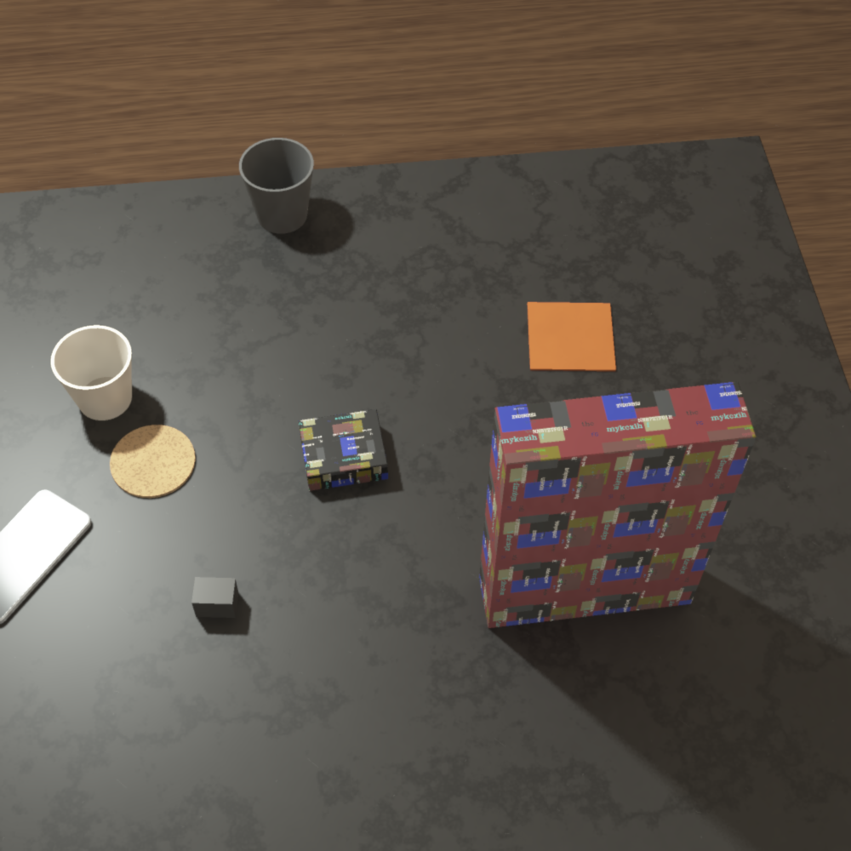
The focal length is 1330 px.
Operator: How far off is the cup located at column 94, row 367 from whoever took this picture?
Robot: The cup located at column 94, row 367 sits about 5 feet away.
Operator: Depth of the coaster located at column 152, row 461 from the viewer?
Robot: It's about 5 feet away.
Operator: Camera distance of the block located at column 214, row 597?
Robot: Roughly 4 feet.
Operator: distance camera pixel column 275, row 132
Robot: Approximately 8 feet.
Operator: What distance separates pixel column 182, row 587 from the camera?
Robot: I'd say 4 feet.
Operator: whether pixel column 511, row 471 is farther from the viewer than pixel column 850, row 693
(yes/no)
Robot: no
